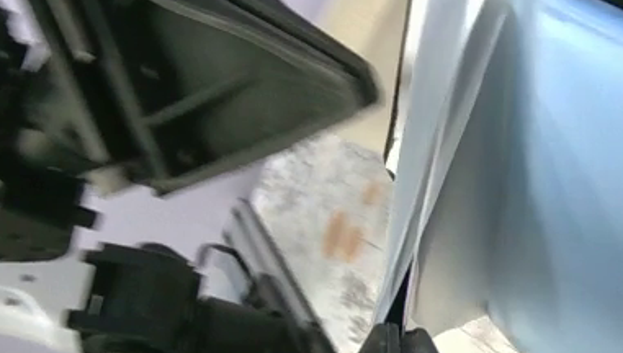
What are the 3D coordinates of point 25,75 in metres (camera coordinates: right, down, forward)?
(-0.114, -0.040, 0.310)

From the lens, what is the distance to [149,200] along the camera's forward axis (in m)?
0.824

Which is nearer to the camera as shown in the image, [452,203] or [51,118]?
[452,203]

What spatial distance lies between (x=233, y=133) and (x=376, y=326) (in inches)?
4.26

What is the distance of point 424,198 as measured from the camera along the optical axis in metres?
0.139

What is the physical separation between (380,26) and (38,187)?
0.232 m

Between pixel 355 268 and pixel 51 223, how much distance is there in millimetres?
207

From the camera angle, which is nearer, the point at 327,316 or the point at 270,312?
the point at 327,316

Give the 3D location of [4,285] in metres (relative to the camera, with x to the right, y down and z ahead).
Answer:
(-0.198, 0.072, 0.483)

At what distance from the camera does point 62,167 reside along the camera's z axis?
33.3cm

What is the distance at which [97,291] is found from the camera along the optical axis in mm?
497

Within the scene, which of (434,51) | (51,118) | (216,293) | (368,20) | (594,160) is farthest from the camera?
(216,293)

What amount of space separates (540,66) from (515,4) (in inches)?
0.47

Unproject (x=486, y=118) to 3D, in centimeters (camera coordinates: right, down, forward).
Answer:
(3.4, -1.1, 13.6)

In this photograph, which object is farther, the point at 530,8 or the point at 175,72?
the point at 175,72

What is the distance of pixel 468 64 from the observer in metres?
0.134

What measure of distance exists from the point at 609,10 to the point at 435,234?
55 mm

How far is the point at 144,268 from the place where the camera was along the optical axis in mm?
512

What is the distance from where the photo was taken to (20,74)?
310 mm

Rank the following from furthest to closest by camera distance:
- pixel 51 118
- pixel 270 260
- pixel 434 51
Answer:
1. pixel 270 260
2. pixel 51 118
3. pixel 434 51

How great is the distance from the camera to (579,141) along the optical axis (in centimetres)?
12.2

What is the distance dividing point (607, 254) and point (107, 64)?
0.178 meters

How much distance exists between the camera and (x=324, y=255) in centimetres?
55.6
